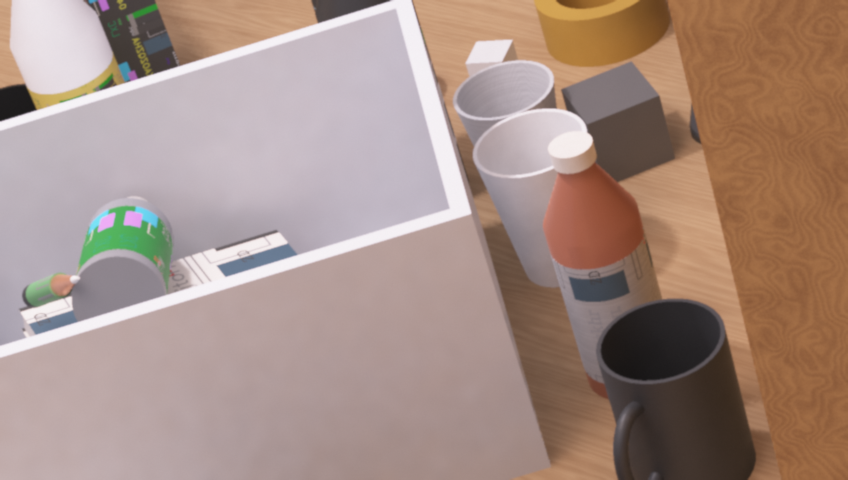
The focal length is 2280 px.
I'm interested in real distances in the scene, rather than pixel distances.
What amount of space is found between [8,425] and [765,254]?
21.16 inches

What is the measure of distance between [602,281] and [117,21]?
23.74 inches

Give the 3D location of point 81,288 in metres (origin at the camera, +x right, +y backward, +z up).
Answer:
(-0.234, -1.557, -0.033)

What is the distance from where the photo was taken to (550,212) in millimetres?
1533

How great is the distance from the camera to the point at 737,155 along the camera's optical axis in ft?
3.862

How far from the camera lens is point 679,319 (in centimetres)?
150.1

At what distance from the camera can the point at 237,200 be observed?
175.0 cm

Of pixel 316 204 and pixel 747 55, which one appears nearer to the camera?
pixel 747 55

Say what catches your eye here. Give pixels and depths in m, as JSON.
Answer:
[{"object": "block", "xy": [622, 120], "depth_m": 1.784}, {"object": "bottle", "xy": [123, 258], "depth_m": 1.551}]

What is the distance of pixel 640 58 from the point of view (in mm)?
1951

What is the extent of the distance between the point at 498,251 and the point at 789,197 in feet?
2.007

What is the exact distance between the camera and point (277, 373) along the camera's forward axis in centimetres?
148.7

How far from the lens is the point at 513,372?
1513 mm

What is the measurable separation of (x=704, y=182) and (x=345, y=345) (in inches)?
16.49

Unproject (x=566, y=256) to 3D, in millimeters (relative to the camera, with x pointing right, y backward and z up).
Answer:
(96, -1531, -11)

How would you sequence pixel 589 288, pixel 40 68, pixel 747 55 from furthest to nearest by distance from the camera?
pixel 40 68, pixel 589 288, pixel 747 55

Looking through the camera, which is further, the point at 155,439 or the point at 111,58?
the point at 111,58

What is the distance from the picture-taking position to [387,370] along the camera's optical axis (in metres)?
1.498
